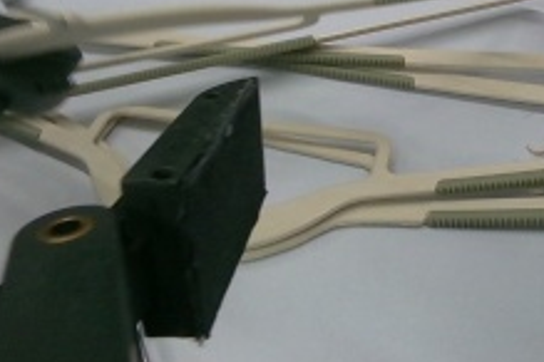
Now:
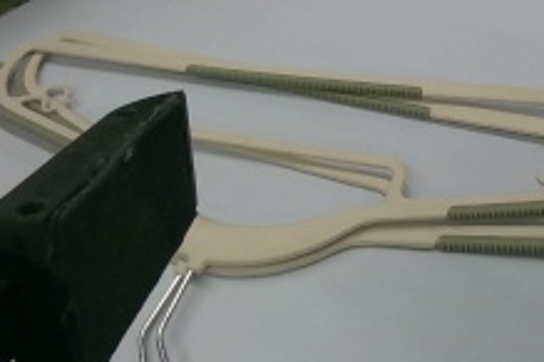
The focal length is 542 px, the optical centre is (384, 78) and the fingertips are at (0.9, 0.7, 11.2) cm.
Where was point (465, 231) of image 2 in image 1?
[455, 206]
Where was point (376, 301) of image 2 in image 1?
[365, 283]
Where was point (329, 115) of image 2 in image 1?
[307, 89]
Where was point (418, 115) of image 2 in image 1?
[401, 85]
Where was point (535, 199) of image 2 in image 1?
[526, 169]
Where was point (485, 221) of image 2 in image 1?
[475, 195]
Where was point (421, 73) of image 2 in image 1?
[403, 40]
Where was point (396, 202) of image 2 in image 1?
[382, 178]
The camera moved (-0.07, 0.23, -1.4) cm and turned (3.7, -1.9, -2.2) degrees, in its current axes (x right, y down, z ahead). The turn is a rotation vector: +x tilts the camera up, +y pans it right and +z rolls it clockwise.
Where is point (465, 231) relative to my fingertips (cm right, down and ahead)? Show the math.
Match in image 1: (455, 206)
Lens distortion: small
Corrected for the turn = (455, 206) rotated by (-3.7, 1.9, 2.2) degrees = (469, 247)
Disparity in y = 247 − 231 = 16 px
Pixels from centre = 247 − 78 = 169 px
Depth = (focal length × move down − pixels from centre × move ahead) ÷ disparity = (542 × 0.23 − 169 × (-1.4)) ÷ 16 = (124.66 − (-236.6)) ÷ 16 = 361.26 ÷ 16 = 22.6 cm
Right of the camera = (x − centre x) × depth ÷ focal length = (465 − 384) × 22.6 ÷ 542 = 3.4 cm
Down from the camera = (y − centre y) × depth ÷ focal length = (231 − 78) × 22.6 ÷ 542 = 6.4 cm
Offset = (right, down, depth) − fingertips = (3.4, 6.4, 22.6) − (0.9, 0.7, 11.2) = (2.5, 5.7, 11.4) cm
Is that point where the fingertips would close? no
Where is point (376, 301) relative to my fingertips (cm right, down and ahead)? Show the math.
Match in image 1: (365, 283)
Lens distortion: small
Corrected for the turn = (365, 283) rotated by (-3.7, 1.9, 2.2) degrees = (374, 323)
Disparity in y = 323 − 301 = 22 px
Pixels from centre = 323 − 78 = 245 px
Depth = (focal length × move down − pixels from centre × move ahead) ÷ disparity = (542 × 0.23 − 245 × (-1.4)) ÷ 22 = (124.66 − (-343)) ÷ 22 = 467.66 ÷ 22 = 21.3 cm
Right of the camera = (x − centre x) × depth ÷ focal length = (376 − 384) × 21.3 ÷ 542 = -0.3 cm
Down from the camera = (y − centre y) × depth ÷ focal length = (301 − 78) × 21.3 ÷ 542 = 8.8 cm
Offset = (right, down, depth) − fingertips = (-0.3, 8.8, 21.3) − (0.9, 0.7, 11.2) = (-1.2, 8.1, 10.1) cm
Is that point where the fingertips would close? no
